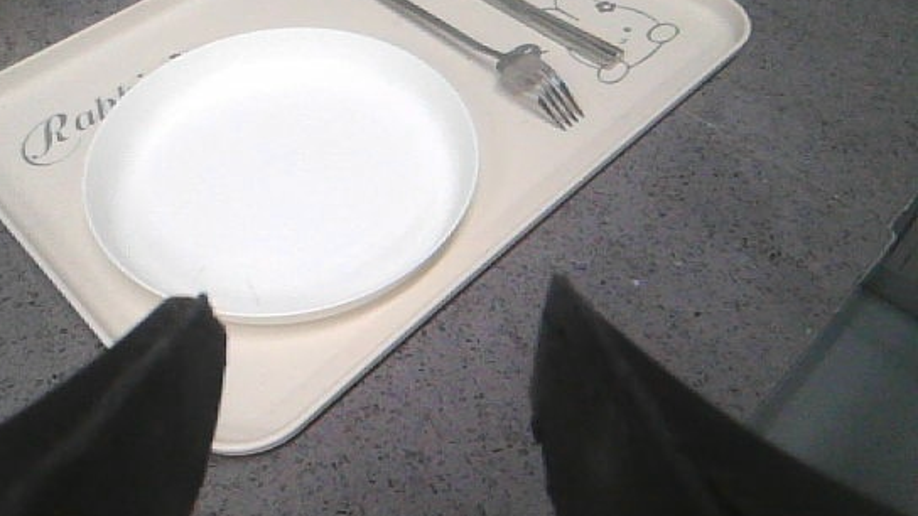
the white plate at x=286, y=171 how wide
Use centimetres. For the white plate at x=286, y=171, the width is 18.1 cm.
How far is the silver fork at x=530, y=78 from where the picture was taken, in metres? Relative to the camera, the silver fork at x=530, y=78 sits at a depth of 0.436 m.
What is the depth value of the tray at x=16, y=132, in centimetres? The range from the camera to the tray at x=16, y=132 is 42.9 cm.
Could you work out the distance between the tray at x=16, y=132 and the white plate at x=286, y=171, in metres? The tray at x=16, y=132 and the white plate at x=286, y=171 sit about 0.146 m from each other.
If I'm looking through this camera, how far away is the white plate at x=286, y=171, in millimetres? Along the camera's viewing axis, the white plate at x=286, y=171 is 403 mm out.
